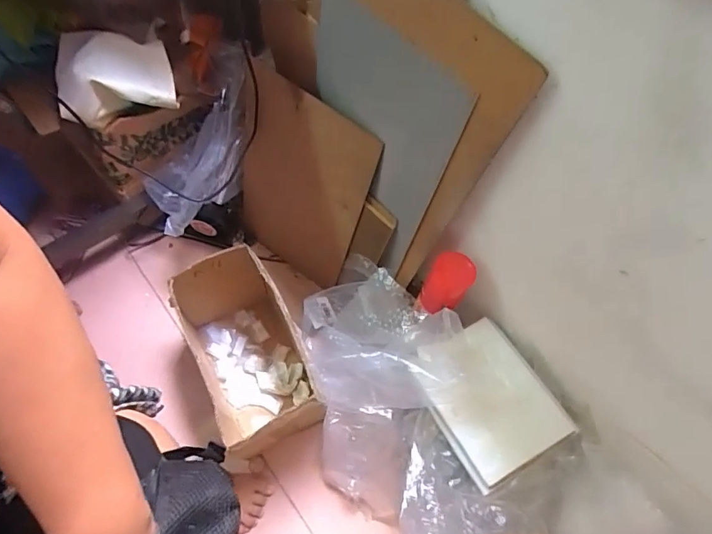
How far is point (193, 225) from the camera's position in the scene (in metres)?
1.024

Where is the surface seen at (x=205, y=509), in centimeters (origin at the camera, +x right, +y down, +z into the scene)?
(-13.7, 22.0, 41.7)

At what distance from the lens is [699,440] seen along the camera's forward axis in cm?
55.8

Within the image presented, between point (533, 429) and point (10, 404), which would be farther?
point (533, 429)

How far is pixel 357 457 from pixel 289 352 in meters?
0.273

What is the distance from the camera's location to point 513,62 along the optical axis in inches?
18.10

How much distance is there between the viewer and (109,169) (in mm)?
899

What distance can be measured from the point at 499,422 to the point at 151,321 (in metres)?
0.734

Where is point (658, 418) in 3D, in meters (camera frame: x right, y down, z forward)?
(0.376, 0.190, 0.587)

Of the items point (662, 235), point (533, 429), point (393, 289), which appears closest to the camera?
point (662, 235)

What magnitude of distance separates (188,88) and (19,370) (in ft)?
2.222

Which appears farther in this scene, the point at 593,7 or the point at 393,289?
the point at 393,289

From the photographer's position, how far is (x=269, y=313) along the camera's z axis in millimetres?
992

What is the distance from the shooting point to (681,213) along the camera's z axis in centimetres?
45.2

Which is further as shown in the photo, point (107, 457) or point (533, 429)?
point (533, 429)

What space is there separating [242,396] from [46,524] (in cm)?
65.1

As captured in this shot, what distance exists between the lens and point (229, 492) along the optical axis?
44.0cm

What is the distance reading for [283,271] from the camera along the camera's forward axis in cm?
106.3

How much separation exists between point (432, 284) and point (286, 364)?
0.374 meters

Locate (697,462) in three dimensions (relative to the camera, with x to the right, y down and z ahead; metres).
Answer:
(0.409, 0.234, 0.565)

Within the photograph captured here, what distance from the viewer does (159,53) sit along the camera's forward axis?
30.00 inches

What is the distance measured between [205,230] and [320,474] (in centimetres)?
56.8

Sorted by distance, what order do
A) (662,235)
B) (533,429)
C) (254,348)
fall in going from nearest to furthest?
(662,235), (533,429), (254,348)
